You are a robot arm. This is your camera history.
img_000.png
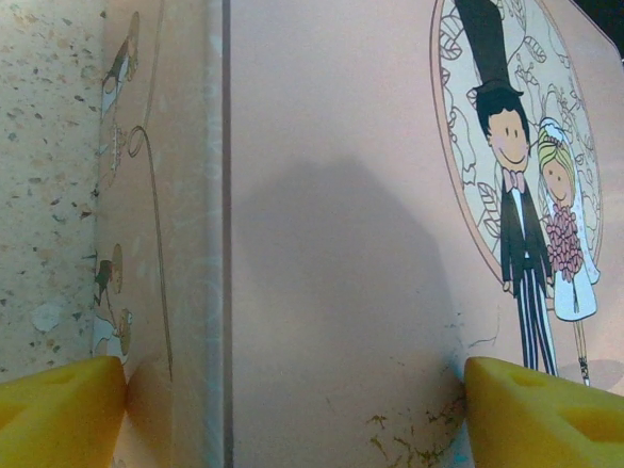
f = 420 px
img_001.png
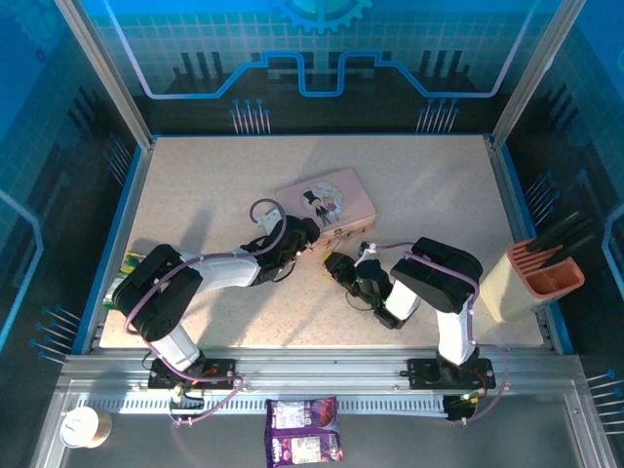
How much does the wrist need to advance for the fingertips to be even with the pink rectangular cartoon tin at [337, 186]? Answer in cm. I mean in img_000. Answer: The pink rectangular cartoon tin at [337, 186]: 1 cm.
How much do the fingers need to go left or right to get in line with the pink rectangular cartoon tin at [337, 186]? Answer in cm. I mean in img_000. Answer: It's 1 cm right.
